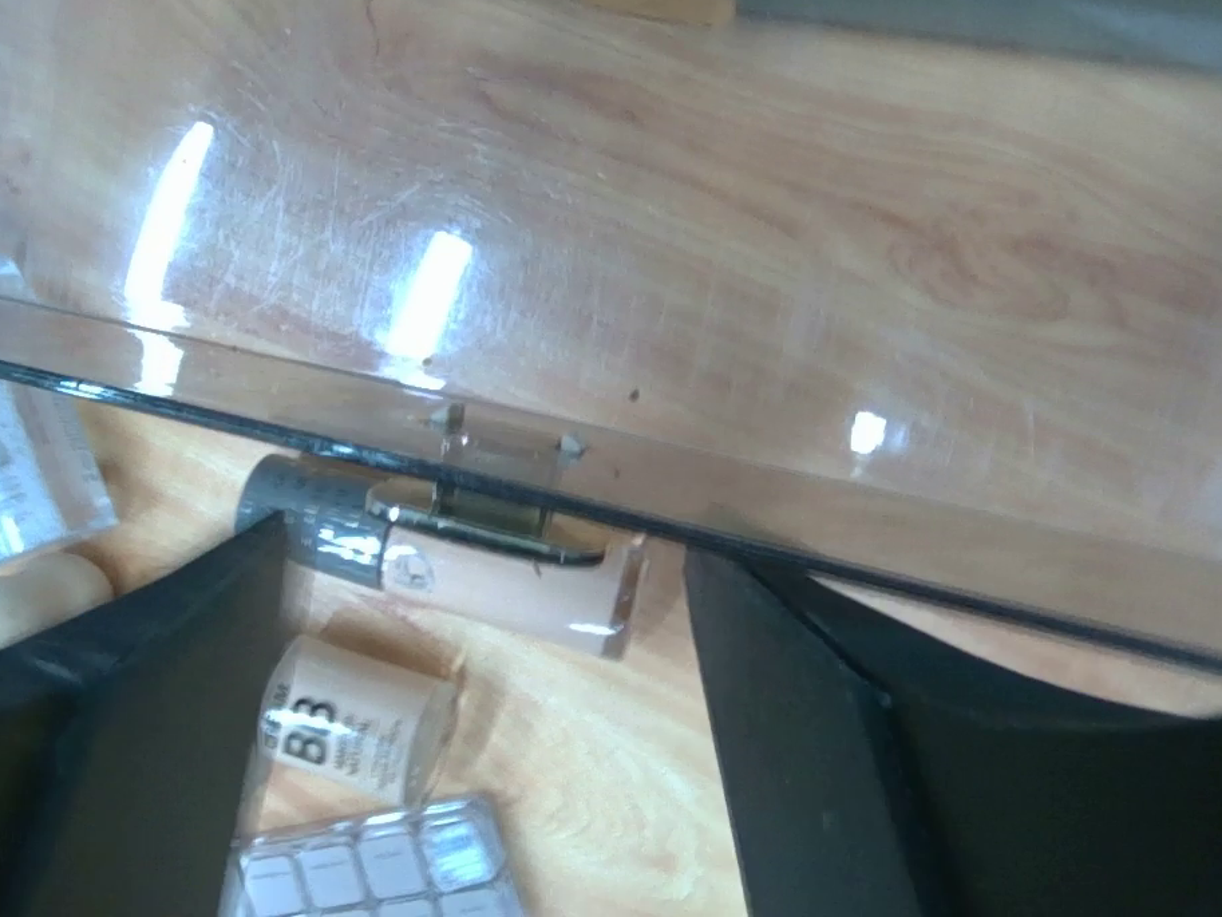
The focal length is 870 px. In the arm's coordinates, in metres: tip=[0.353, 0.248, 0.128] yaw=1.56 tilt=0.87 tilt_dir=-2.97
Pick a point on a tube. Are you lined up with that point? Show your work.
Tube: at (489, 568)
Where the gripper would land if it went straight down: (568, 479)
Offset right in the image ≈ -0.018 m
Offset up in the image ≈ -0.021 m
Image right, in the arm's axes = (cos(yaw), sin(yaw)) = (cos(1.56), sin(1.56)) = (0.011, 1.000)
Image up, in the arm's axes = (-sin(yaw), cos(yaw)) = (-1.000, 0.011)
Move = offset right × image right + offset up × image up = -0.018 × (0.011, 1.000) + (-0.021) × (-1.000, 0.011) = (0.021, -0.018) m
Goal = tip + move = (0.353, 0.248) + (0.021, -0.018) = (0.374, 0.230) m
Length of the move = √(0.021² + (-0.018)²) = 0.028 m
Lined up (within 0.02 m)? 0.028 ≥ 0.02, so no
